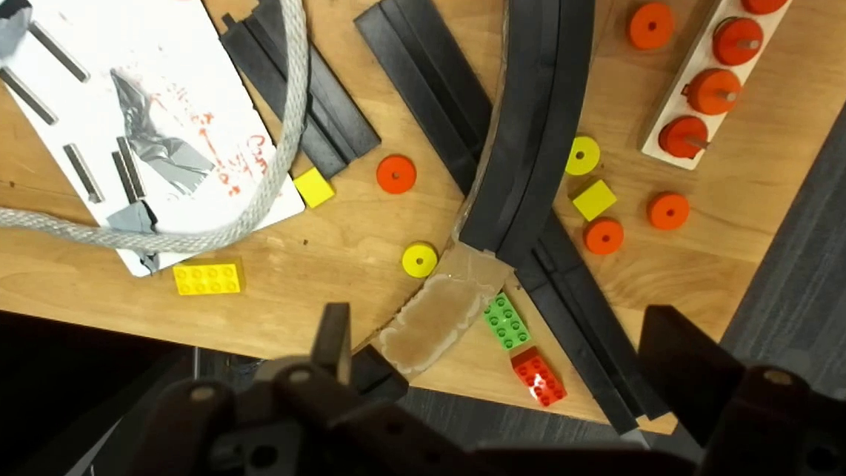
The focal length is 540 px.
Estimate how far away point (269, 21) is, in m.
0.468
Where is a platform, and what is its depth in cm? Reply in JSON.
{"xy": [701, 62], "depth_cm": 46.7}
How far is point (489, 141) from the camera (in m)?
0.489
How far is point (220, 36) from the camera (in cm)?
47.5
